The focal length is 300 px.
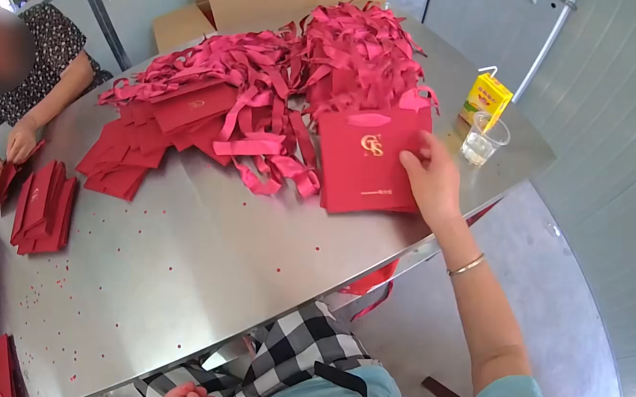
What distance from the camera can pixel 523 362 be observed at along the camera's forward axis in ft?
0.779

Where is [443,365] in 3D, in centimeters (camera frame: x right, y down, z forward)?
(51.8, 64.3, 96.0)

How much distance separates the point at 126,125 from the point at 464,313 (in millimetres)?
617

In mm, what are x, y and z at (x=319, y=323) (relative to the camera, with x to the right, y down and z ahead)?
(4, 219, 488)

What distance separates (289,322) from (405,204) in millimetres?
283

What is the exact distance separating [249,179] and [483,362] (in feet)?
1.302

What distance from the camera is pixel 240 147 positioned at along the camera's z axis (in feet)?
1.353

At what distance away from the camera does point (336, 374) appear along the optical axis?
38.6cm

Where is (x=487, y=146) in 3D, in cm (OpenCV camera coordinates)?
(30.7, -10.7, 46.8)

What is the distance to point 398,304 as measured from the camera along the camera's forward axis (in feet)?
3.580

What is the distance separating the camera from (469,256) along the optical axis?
1.067ft

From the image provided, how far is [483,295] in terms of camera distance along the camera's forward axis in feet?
0.982

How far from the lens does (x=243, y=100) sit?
1.464 ft

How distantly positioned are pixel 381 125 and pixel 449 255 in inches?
7.88

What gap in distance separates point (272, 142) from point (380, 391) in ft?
1.341

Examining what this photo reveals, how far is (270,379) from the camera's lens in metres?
0.421

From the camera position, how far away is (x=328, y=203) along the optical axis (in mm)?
405

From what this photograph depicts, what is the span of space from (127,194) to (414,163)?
0.439 m
